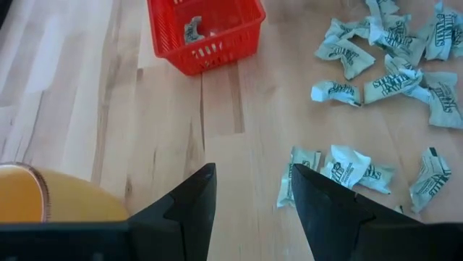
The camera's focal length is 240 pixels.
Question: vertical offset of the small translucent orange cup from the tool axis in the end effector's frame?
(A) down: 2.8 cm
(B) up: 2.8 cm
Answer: (A)

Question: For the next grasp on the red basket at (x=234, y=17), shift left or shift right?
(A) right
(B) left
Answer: (B)

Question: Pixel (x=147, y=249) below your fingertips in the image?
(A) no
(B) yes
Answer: (B)

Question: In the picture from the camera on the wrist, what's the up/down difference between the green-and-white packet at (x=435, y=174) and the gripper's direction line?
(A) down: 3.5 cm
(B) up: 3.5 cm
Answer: (A)

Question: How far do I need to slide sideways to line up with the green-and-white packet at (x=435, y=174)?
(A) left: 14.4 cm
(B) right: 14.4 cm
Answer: (B)

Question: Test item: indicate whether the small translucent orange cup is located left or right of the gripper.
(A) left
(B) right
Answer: (A)

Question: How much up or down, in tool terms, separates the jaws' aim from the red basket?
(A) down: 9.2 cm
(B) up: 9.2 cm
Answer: (B)

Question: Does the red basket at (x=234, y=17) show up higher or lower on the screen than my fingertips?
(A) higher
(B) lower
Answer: (A)

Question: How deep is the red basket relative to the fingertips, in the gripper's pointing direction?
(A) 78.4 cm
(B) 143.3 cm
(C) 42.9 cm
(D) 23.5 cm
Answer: (D)

